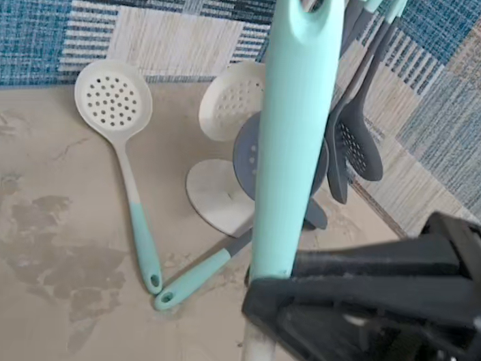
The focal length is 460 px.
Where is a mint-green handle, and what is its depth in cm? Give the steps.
Location: (297, 80)
Edge pixels: (264, 103), (327, 112)
Size in pixels = sqrt((327 - 264)^2 + (112 - 103)^2) = 64 px
Real size ≈ 2.0 cm
Distance = focal length * real size / size in pixels = 460 * 2.0 / 64 = 14.4 cm
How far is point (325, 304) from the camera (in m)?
0.16
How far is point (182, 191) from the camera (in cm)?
59.3
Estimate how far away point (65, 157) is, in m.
0.53
